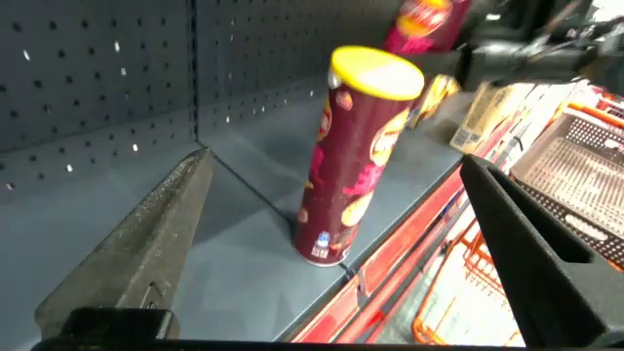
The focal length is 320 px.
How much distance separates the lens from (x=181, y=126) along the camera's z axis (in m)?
0.43

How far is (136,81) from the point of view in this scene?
0.36m

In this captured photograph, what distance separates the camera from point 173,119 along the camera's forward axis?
418 millimetres

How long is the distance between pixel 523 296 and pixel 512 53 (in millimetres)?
338

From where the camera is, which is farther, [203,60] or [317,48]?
[317,48]

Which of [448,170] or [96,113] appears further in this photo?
[448,170]

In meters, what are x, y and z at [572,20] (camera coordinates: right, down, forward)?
(0.263, -0.158, 0.320)

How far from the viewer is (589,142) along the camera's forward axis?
3.290 ft

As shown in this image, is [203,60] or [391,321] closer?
[203,60]

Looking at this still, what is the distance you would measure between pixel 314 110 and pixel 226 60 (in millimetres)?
219

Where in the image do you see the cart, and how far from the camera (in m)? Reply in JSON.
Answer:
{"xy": [575, 166], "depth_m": 0.903}

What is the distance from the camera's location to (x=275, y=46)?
484mm

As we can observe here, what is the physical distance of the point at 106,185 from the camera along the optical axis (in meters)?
0.37

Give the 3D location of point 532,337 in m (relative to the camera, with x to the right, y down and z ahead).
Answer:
(0.055, 0.040, 0.079)

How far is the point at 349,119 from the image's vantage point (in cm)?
22.4

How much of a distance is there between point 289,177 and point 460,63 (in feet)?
0.82

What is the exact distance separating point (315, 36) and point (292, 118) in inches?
5.59

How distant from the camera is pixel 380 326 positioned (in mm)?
1160
